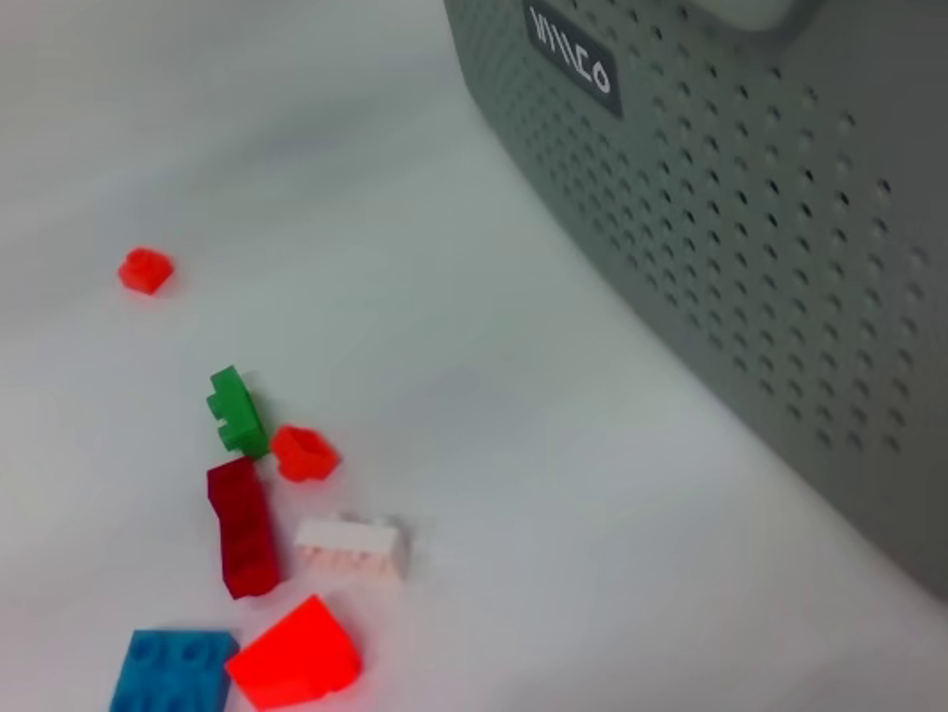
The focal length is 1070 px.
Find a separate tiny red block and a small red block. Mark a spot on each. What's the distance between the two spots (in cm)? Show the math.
Separate tiny red block: at (305, 454), depth ≈ 34.2 cm
Small red block: at (148, 267), depth ≈ 42.9 cm
Difference in the image plane ≈ 9.2 cm
Depth difference = 42.9 - 34.2 = 8.7 cm
Straight-line distance = √(difference in the image plane² + depth difference²) = √(9.2² + 8.7²) = 12.7 cm
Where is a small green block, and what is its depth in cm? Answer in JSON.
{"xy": [230, 401], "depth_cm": 36.5}
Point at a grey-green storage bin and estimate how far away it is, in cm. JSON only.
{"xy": [728, 132], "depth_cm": 24.0}
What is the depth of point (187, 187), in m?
0.477
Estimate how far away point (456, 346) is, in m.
0.372
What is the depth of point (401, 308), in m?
0.391
